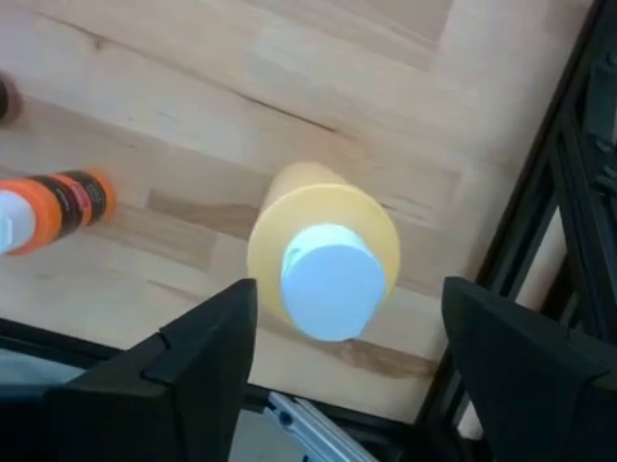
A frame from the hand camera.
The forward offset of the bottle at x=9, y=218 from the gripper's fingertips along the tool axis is 5.6 centimeters.
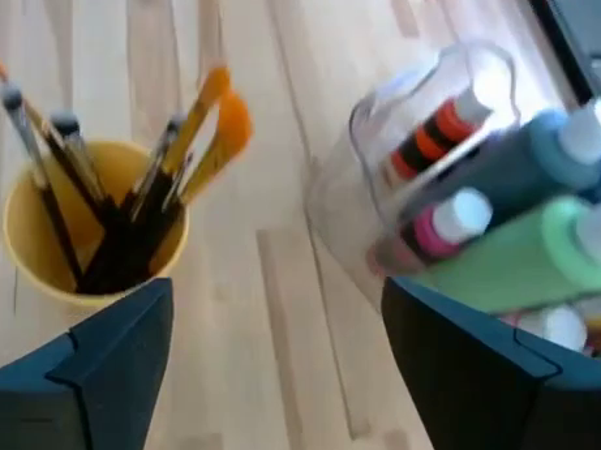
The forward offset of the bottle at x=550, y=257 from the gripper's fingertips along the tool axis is 9.6 centimeters.
